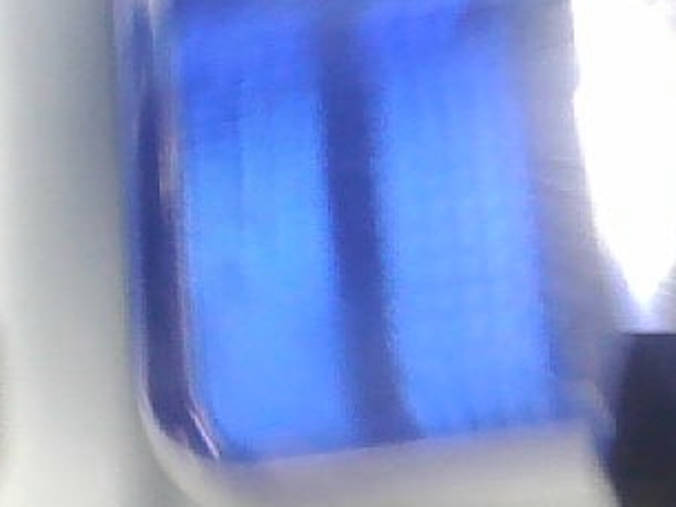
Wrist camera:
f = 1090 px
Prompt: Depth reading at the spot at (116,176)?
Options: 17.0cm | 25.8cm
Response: 25.8cm

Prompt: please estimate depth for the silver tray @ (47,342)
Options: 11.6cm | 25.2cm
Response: 25.2cm

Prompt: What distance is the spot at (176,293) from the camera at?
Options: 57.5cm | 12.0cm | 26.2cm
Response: 26.2cm

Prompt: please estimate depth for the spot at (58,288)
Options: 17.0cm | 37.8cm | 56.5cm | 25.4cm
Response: 25.4cm

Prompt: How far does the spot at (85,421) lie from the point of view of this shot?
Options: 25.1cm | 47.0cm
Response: 25.1cm

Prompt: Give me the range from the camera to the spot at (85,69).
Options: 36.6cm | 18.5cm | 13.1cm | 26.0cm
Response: 26.0cm

